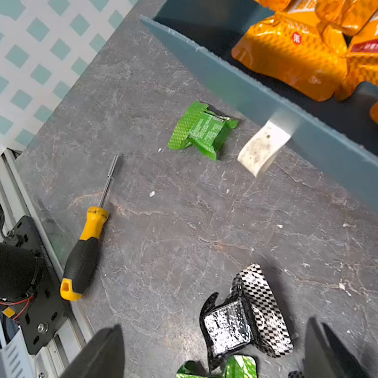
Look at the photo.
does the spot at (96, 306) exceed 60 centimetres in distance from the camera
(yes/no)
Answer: no
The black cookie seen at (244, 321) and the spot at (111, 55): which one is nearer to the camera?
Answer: the black cookie seen at (244, 321)
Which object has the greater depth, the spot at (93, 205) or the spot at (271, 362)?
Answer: the spot at (93, 205)
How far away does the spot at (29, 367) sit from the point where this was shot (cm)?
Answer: 41.1 centimetres
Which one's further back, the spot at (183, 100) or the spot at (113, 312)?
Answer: the spot at (183, 100)
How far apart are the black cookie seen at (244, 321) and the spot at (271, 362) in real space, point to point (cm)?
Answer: 3.8 centimetres
